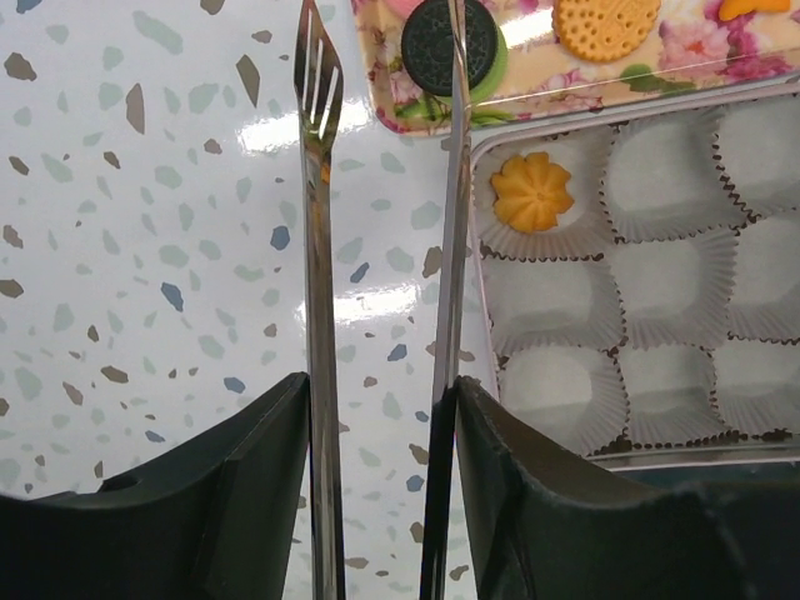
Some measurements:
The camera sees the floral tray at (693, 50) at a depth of 24cm.
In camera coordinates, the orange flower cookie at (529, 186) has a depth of 25cm.
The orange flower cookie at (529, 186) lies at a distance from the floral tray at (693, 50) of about 10cm.
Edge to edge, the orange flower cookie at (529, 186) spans 4cm.
